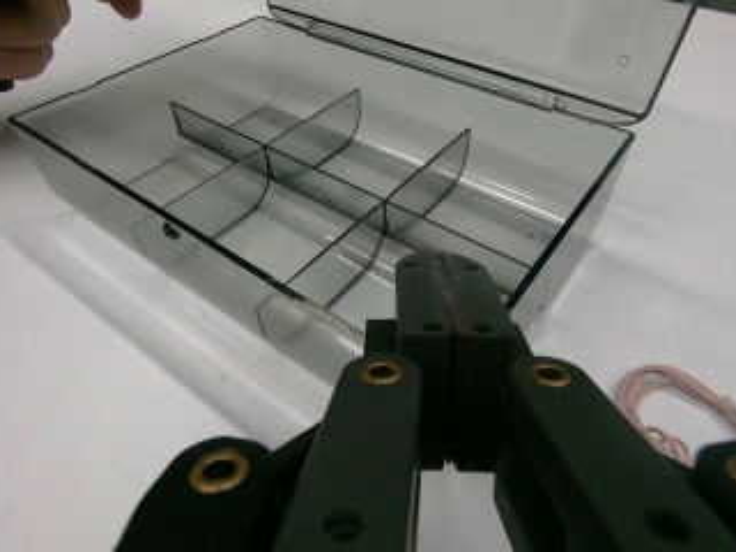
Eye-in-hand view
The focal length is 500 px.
### Guess how far the spot at (580, 221) is from the lens.
(A) 3.5 cm
(B) 7.1 cm
(C) 14.4 cm
C

### How far away from the viewer does the spot at (364, 185) sit?
(A) 21.9 cm
(B) 8.0 cm
(C) 13.2 cm
A

### i need the depth for the spot at (484, 343)
(A) 3.5 cm
(B) 7.4 cm
B

### How far from the camera would you say the spot at (681, 221) is?
(A) 42.9 cm
(B) 19.9 cm
B

### What's the z-distance of the spot at (279, 47) from the camera?
(A) 44.2 cm
(B) 80.0 cm
(C) 24.4 cm
(D) 13.5 cm
C

